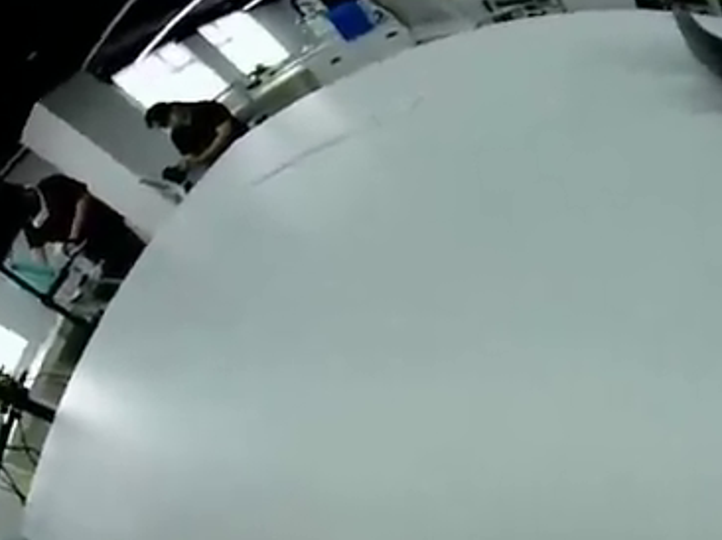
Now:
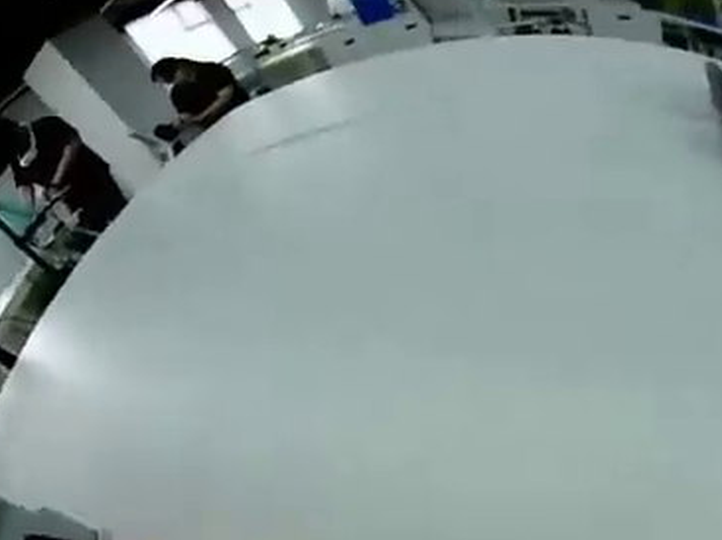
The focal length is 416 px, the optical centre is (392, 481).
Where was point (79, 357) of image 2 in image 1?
[111, 405]
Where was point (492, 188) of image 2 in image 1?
[482, 185]
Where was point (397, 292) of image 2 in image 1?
[398, 308]
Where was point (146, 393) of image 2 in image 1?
[174, 435]
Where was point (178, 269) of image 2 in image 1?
[194, 309]
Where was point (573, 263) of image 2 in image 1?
[571, 250]
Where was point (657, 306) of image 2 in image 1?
[665, 282]
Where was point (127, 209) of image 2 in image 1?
[144, 254]
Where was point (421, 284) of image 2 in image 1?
[420, 297]
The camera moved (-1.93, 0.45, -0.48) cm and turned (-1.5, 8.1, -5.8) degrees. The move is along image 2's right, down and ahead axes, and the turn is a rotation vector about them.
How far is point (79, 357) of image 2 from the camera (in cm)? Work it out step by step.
In image 1: (111, 405)
Lens distortion: too large to triangulate
Depth ≈ 35.6 cm
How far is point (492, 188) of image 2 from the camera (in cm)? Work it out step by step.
In image 1: (482, 185)
Lens distortion: too large to triangulate
Depth ≈ 22.3 cm
